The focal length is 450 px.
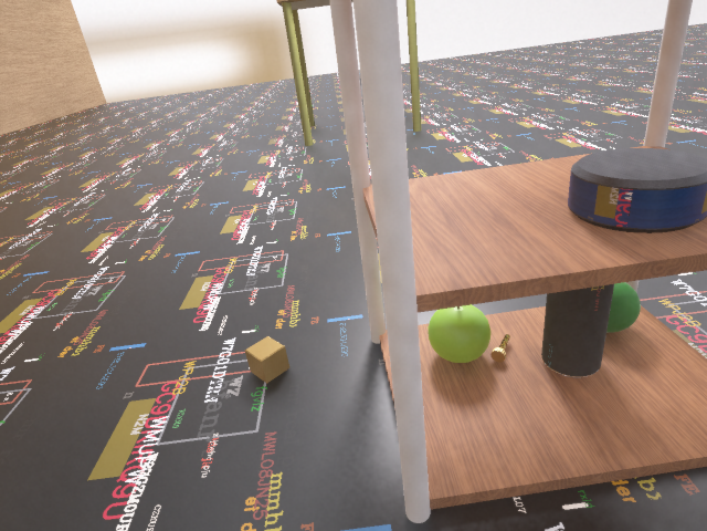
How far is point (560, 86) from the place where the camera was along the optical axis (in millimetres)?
2054

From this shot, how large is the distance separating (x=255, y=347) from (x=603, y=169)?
0.370m

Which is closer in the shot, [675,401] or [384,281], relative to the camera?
[384,281]

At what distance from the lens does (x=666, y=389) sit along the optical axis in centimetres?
40.2

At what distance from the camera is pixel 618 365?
1.429 ft

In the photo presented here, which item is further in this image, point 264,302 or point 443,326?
point 264,302

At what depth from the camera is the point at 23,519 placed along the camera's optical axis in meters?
0.376

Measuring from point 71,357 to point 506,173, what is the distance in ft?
1.861

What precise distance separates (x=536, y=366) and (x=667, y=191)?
227 mm

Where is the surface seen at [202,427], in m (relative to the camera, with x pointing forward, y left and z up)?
(0.444, 0.148, -0.159)

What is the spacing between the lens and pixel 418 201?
1.285 feet

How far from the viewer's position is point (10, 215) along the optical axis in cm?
122.5

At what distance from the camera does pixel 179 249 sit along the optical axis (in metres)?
0.862

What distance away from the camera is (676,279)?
0.574m

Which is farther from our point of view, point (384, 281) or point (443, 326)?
point (443, 326)

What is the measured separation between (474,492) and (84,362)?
0.488 m

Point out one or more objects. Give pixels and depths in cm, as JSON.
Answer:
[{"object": "can", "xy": [640, 189], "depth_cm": 27.7}, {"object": "cube", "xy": [267, 358], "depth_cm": 48.1}]

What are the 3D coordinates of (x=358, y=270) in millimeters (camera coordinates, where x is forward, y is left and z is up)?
(699, -8, -8)
